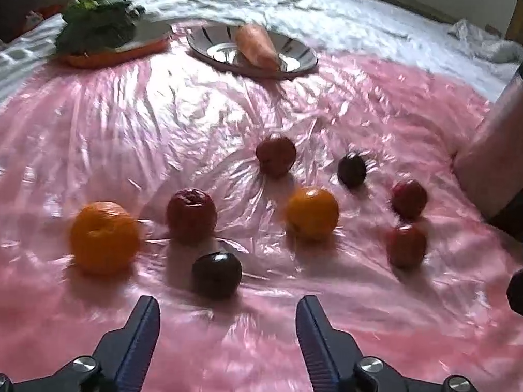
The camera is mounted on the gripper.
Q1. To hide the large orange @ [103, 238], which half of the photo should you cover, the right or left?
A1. Left.

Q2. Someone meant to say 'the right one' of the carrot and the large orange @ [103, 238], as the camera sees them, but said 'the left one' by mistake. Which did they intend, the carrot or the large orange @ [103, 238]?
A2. The carrot.

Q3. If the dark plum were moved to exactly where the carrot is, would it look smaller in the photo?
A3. Yes.

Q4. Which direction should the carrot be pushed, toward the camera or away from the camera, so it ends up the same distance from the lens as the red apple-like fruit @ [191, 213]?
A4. Toward the camera.

